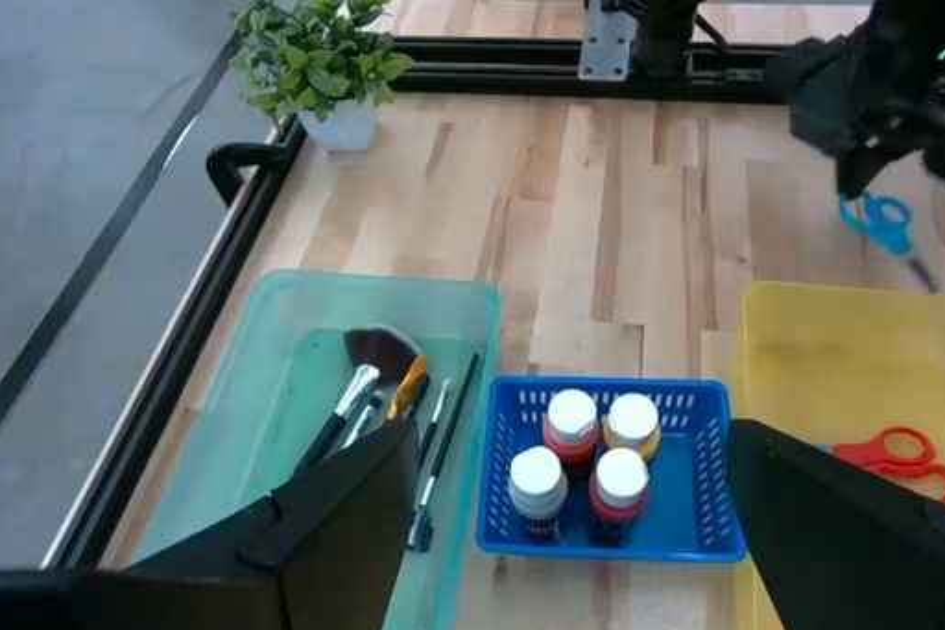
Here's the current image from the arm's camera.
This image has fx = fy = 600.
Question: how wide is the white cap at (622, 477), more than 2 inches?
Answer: No

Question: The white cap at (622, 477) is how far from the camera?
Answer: Around 12.3 inches

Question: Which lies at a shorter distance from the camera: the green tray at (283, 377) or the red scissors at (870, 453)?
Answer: The red scissors

